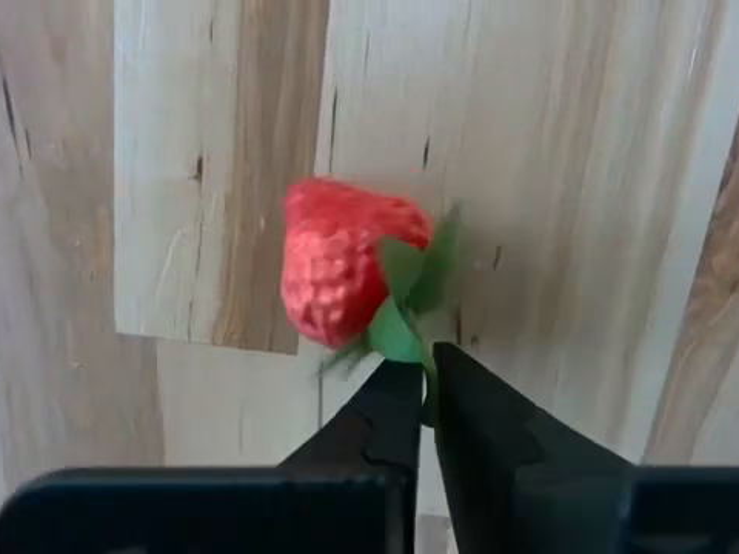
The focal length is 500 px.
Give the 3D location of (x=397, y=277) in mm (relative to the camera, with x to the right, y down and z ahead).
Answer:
(5, 0, 93)

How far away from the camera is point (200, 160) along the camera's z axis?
4.44 inches

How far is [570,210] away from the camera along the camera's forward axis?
11.1cm

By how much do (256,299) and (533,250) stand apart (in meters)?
0.066

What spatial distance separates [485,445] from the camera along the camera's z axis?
6.6 centimetres

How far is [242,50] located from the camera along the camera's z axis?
10.7 centimetres

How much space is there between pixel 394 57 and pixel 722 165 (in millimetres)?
76

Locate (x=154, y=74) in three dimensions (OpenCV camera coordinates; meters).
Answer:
(-0.046, -0.044, 0.109)

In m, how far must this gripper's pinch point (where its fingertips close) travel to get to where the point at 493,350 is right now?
0.019

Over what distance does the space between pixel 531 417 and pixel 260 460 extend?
84 mm

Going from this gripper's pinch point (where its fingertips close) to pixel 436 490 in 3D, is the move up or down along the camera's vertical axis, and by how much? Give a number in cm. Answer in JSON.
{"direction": "down", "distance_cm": 3.6}

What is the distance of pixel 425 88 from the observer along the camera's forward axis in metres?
0.107

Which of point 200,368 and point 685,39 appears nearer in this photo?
point 685,39

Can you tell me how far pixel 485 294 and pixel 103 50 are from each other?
0.100 m

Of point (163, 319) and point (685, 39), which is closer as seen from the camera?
point (685, 39)

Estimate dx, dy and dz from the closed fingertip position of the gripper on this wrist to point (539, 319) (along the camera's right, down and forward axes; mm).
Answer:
(26, -10, 9)

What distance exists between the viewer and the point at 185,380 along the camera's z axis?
12.5 cm

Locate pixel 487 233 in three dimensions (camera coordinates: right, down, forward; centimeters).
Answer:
(2.7, -1.0, 11.3)

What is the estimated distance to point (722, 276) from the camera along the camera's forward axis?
113mm

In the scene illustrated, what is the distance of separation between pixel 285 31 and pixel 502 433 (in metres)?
0.090

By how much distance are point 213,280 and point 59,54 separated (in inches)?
2.27

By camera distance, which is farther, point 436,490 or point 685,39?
point 436,490

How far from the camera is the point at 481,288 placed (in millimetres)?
116

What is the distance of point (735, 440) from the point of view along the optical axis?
12.3 centimetres

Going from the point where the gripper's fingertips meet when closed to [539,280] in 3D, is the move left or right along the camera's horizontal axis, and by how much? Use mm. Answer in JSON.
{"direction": "right", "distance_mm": 25}
